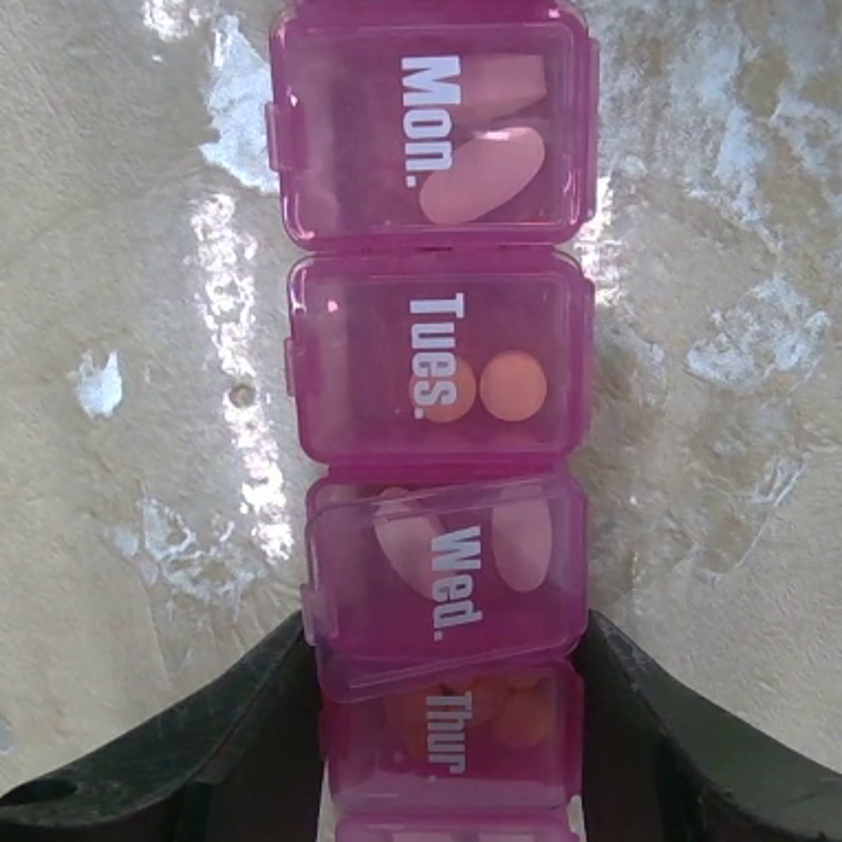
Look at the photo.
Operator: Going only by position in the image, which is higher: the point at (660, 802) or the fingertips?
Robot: The fingertips.
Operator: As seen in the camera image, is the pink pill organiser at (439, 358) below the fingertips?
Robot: No.
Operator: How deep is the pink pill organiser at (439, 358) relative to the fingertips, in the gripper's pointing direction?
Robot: 7 millimetres.
